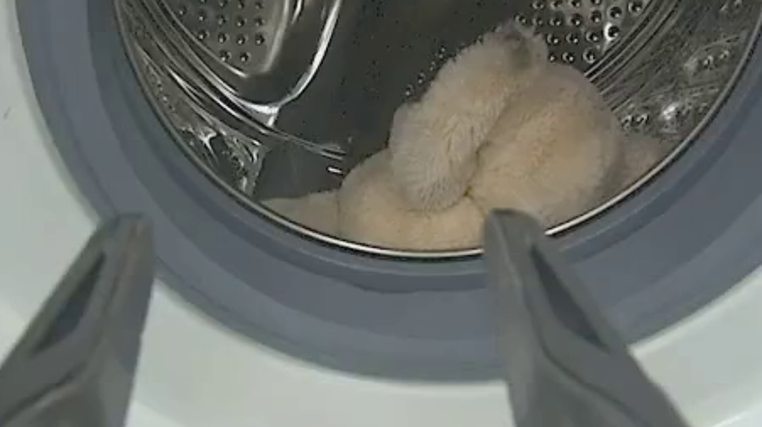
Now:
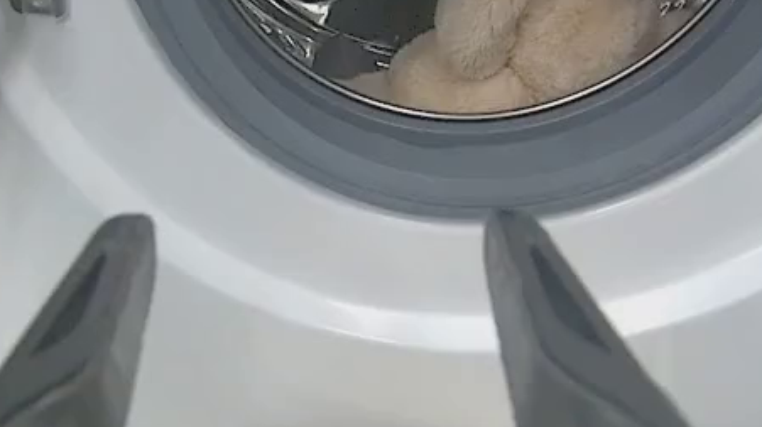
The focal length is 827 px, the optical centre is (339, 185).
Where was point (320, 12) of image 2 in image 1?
[269, 114]
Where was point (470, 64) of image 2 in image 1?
[427, 196]
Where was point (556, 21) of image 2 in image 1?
[519, 151]
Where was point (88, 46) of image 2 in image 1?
out of view
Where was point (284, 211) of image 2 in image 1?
[220, 369]
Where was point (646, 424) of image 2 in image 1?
on the gripper
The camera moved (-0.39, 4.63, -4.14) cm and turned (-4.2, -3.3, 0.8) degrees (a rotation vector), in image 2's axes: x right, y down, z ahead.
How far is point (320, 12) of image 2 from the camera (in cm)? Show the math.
Match in image 1: (269, 114)
Lens distortion: small
Without the rotation = (269, 114) rotated by (4.2, 3.3, -0.8) degrees = (315, 53)
Disparity in y = 53 - 12 = 41 px
Pixels from centre = 53 - 185 = -132 px
Depth = (focal length * move down - pixels from centre * move ahead) / disparity = (827 * 4.63 - (-132) * (-4.14)) / 41 = (3829.01 - 546.48) / 41 = 3282.53 / 41 = 80.1 cm
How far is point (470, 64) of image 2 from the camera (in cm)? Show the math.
Match in image 1: (427, 196)
Lens distortion: small
Without the rotation = (427, 196) rotated by (4.2, 3.3, -0.8) degrees = (475, 134)
Disparity in y = 134 - 64 = 70 px
Pixels from centre = 134 - 185 = -51 px
Depth = (focal length * move down - pixels from centre * move ahead) / disparity = (827 * 4.63 - (-51) * (-4.14)) / 70 = (3829.01 - 211.14) / 70 = 3617.87 / 70 = 51.7 cm
